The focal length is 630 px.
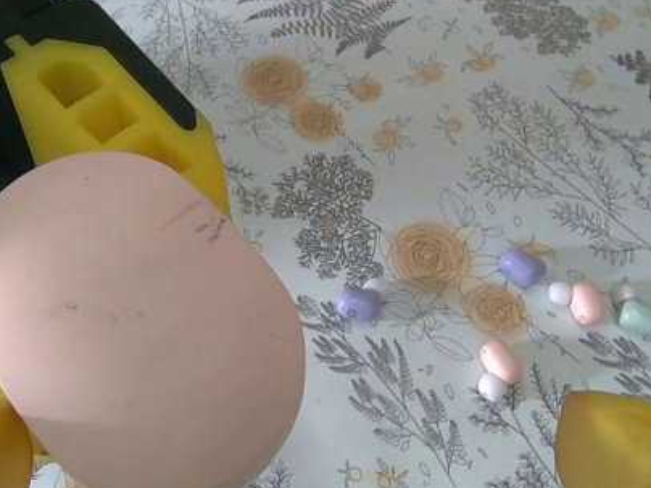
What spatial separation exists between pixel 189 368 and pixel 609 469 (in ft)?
0.183

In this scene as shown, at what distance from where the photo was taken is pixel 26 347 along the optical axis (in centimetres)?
8.5

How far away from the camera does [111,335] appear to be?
0.278 ft

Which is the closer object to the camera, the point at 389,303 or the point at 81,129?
the point at 81,129

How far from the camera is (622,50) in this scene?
1.336ft

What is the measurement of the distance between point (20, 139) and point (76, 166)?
0.047 meters

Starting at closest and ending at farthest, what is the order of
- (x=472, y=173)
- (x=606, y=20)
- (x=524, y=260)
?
(x=524, y=260) < (x=472, y=173) < (x=606, y=20)

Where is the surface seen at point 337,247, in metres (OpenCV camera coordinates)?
(0.006, 0.001, 0.336)

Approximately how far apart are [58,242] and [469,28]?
376 mm

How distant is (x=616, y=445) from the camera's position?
83mm

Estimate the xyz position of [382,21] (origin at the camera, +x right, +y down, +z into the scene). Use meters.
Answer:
(0.038, -0.149, 0.412)

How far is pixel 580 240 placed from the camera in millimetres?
343

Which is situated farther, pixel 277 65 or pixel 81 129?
pixel 277 65

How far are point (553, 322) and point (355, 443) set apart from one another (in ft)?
0.378

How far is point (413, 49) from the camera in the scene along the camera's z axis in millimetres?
402

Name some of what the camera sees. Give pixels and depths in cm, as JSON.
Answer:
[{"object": "small pastel plastic earbuds", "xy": [500, 359], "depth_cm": 29.8}]

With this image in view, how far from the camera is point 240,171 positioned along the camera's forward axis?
355mm

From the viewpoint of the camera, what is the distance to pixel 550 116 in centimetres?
38.1
